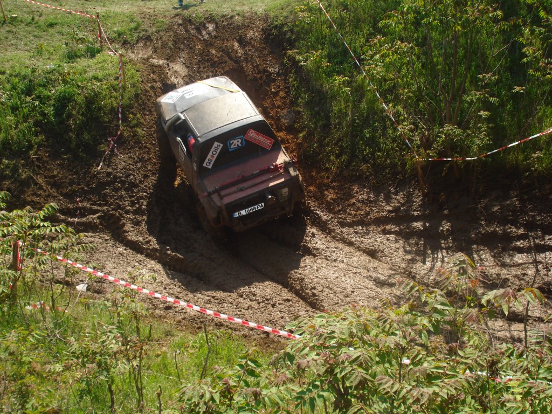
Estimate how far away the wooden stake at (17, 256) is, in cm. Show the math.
Edges: (17, 241), (16, 271)
Physical size ≈ 37.9 cm
Size in the image = √((17 - 16)² + (271 - 241)²) = 30 px
Focal length ≈ 490 px
Depth = focal length · physical size / size in the image = 490 · 37.9 / 30 = 619.0 cm
